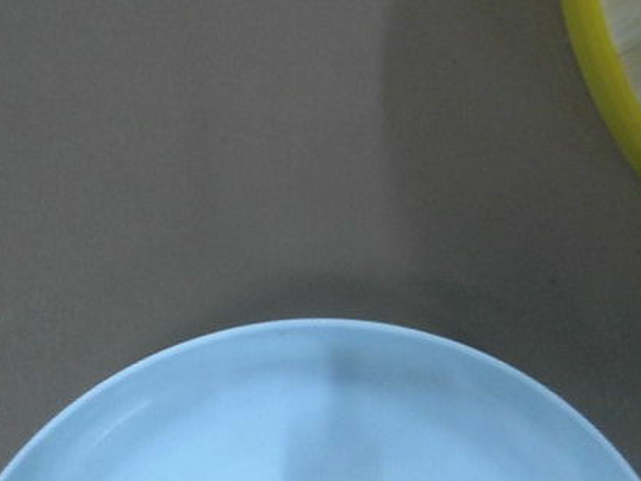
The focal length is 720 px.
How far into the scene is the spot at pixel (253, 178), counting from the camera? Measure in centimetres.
19.2 centimetres
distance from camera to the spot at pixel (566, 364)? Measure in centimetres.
19.6 centimetres
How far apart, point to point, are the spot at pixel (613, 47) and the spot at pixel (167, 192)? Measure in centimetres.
11.5 centimetres
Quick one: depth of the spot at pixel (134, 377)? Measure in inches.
6.6 inches
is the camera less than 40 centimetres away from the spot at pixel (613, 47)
yes
